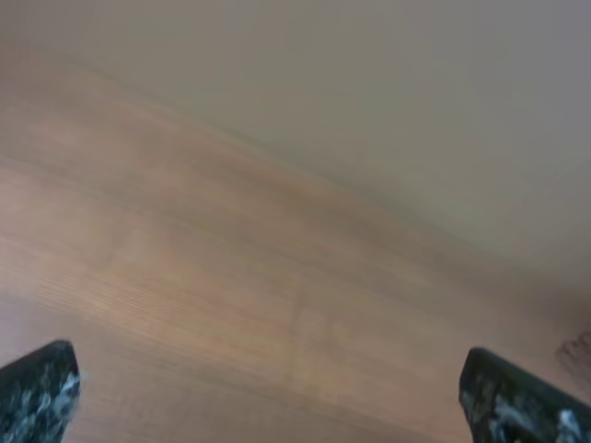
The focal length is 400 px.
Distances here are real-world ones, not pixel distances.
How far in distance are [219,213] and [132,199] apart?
3.64 inches

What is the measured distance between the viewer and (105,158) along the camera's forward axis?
1.363 feet

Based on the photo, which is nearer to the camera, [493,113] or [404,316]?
[404,316]

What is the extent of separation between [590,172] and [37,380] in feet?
2.494

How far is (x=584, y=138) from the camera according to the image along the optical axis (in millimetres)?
606

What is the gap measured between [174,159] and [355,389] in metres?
0.326

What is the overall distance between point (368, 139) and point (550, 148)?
273mm

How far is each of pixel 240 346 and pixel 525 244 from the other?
59.8cm

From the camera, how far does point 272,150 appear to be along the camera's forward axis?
626 millimetres

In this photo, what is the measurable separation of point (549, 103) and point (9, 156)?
671 mm

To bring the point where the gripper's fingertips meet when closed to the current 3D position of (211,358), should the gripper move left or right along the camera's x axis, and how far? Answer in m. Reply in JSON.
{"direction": "left", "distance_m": 0.055}

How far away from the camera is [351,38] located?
0.540 m

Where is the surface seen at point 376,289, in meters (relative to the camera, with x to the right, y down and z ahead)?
(0.090, 0.077, 0.454)

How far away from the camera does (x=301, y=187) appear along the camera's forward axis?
1.883 feet

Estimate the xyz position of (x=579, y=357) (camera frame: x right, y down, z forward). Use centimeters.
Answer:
(38.2, 18.4, 55.2)

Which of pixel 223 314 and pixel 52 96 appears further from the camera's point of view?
pixel 52 96

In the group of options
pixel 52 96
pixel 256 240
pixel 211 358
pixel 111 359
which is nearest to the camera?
pixel 111 359

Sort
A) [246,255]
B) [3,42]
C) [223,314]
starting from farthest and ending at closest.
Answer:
[3,42]
[246,255]
[223,314]

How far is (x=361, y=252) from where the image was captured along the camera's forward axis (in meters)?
0.505

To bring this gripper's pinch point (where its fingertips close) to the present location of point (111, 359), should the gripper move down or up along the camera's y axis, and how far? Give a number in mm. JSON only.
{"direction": "down", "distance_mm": 54}

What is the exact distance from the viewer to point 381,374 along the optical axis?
0.351 meters

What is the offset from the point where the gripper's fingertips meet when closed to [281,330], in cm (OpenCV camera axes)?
(-0.7, 5.8, 24.3)

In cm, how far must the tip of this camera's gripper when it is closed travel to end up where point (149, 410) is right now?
18.1

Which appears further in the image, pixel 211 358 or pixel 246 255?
pixel 246 255

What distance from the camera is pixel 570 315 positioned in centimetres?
65.1

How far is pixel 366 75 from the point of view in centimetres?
56.5

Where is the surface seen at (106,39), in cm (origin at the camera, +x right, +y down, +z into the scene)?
(-26.5, -25.4, 54.2)
